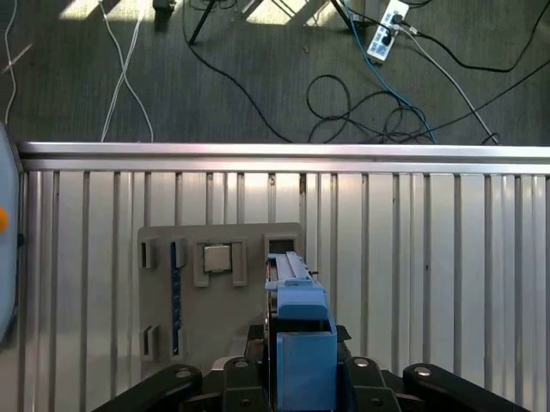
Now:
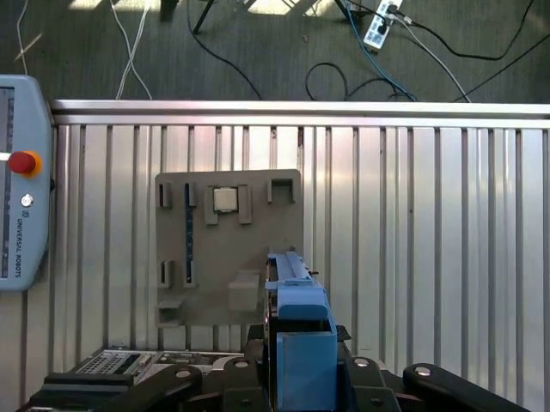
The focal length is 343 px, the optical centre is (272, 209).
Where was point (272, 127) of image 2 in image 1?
[270, 173]
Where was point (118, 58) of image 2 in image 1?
[110, 70]
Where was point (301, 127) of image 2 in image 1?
[303, 173]
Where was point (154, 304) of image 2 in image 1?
[137, 374]
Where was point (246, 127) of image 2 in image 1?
[240, 173]
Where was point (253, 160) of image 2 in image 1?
[250, 211]
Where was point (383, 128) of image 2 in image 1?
[396, 174]
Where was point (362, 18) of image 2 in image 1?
[365, 29]
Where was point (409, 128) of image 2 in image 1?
[425, 174]
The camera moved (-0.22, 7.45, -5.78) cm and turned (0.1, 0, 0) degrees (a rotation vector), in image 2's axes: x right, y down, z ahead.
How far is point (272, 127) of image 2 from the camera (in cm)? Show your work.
In image 1: (270, 173)
Lens distortion: small
Corrected for the turn = (270, 173) rotated by (-0.1, 0, 0) degrees = (270, 174)
Shift in y = 174 − 127 = 47 px
Pixels from centre = 174 − 209 = -35 px
Depth = (focal length × move down − pixels from centre × move ahead) ÷ shift = (343 × 7.45 − (-35) × (-5.78)) ÷ 47 = (2555.35 − 202.3) ÷ 47 = 2353.05 ÷ 47 = 50.1 cm
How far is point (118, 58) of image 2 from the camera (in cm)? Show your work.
In image 1: (110, 70)
Lens distortion: small
Corrected for the turn = (110, 70) rotated by (-0.1, 0, 0) degrees = (110, 71)
Shift in y = 71 − 58 = 13 px
Pixels from centre = 71 − 209 = -138 px
Depth = (focal length × move down − pixels from centre × move ahead) ÷ shift = (343 × 7.45 − (-138) × (-5.78)) ÷ 13 = (2555.35 − 797.64) ÷ 13 = 1757.71 ÷ 13 = 135.2 cm
